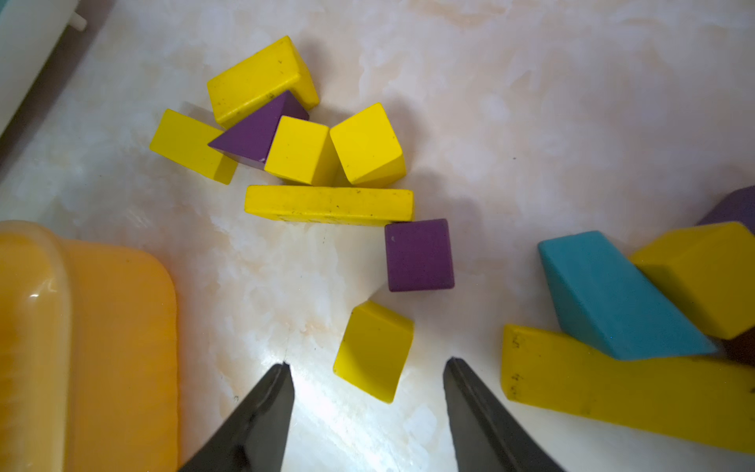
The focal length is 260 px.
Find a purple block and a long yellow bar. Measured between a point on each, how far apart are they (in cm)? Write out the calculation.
Purple block: pixel (418, 241), depth ≈ 12.2 cm
Long yellow bar: pixel (368, 207), depth ≈ 12.8 cm
Offset in the image plane ≈ 2.7 cm
Depth offset = 12.8 − 12.2 = 0.6 cm
Straight-line distance = √(offset in the image plane² + depth offset²) = √(2.7² + 0.6²) = 2.8 cm
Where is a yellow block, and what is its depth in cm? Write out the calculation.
Pixel: (373, 351)
Edges: (342, 339), (405, 361)
Apparent span = √((405 − 342)² + (361 − 339)²) = 67 px
Physical span ≈ 3.0 cm
Depth = focal length × physical span / apparent span = 260 × 3.0 / 67 = 11.6 cm
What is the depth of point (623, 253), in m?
0.128
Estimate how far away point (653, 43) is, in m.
0.137
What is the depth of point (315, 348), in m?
0.154
